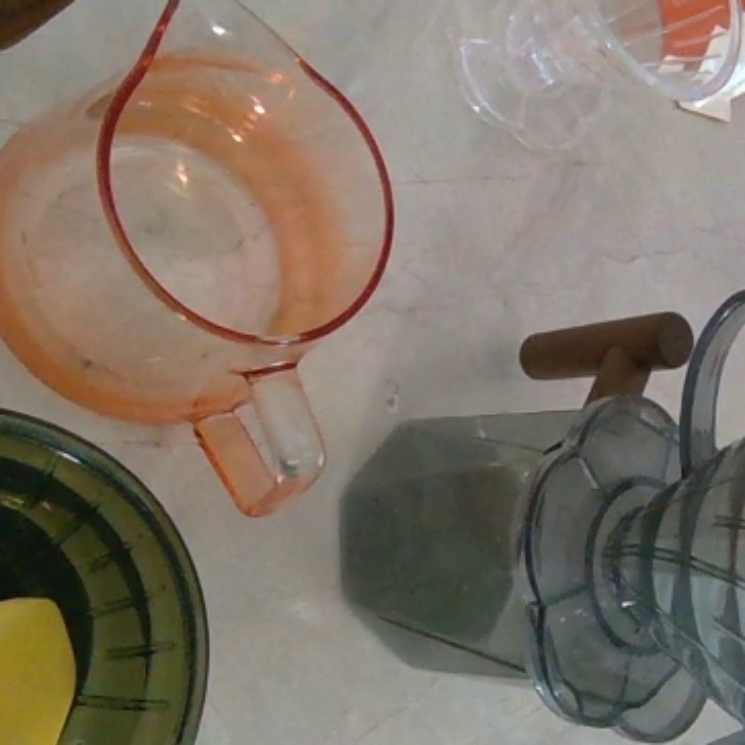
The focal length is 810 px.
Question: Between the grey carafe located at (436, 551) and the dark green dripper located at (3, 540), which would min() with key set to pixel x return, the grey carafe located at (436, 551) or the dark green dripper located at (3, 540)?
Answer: the dark green dripper

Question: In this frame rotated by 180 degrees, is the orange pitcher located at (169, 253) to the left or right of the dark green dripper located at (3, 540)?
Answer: left

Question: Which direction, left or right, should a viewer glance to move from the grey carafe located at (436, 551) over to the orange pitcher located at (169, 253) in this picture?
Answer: left

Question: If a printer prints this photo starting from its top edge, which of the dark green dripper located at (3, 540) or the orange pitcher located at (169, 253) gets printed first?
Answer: the orange pitcher

